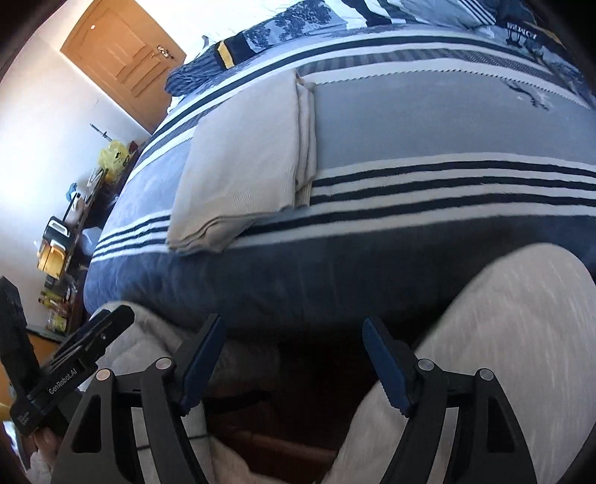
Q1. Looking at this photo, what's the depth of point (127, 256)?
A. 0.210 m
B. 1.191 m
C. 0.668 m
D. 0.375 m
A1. D. 0.375 m

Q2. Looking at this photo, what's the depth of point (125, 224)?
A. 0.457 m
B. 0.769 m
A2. A. 0.457 m

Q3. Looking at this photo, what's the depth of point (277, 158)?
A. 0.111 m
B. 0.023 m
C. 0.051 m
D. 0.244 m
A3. D. 0.244 m

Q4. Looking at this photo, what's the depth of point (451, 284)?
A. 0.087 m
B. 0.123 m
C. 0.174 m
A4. C. 0.174 m

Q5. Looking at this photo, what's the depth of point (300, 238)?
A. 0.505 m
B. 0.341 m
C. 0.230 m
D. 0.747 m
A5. C. 0.230 m

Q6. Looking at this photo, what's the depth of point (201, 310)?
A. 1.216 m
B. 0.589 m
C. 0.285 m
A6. C. 0.285 m

